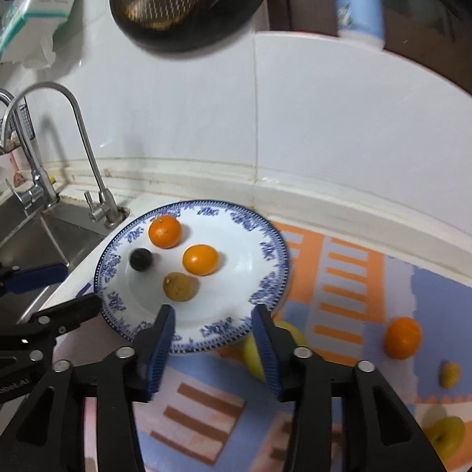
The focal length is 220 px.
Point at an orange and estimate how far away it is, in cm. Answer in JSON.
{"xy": [199, 260], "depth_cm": 22.0}
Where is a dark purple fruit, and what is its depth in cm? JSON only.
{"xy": [141, 259], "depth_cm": 23.8}
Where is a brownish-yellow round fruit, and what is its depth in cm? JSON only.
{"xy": [179, 286], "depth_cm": 20.5}
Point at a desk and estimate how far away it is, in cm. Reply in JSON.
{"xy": [348, 286], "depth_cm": 20.8}
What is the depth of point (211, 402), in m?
0.144
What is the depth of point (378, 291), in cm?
19.6
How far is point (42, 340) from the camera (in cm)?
8.4
